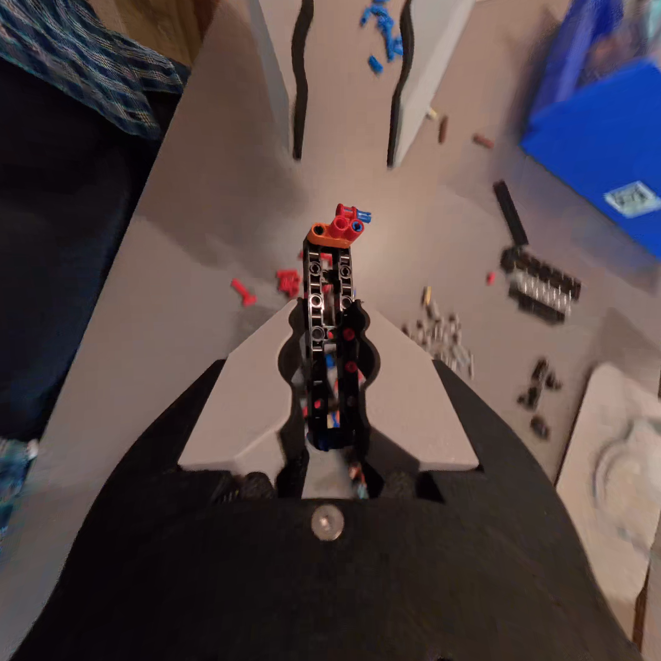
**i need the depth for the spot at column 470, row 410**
7.6 cm

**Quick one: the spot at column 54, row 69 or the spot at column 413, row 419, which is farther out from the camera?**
the spot at column 54, row 69

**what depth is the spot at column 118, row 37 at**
25.9 cm

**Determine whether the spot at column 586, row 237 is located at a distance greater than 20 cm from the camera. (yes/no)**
yes

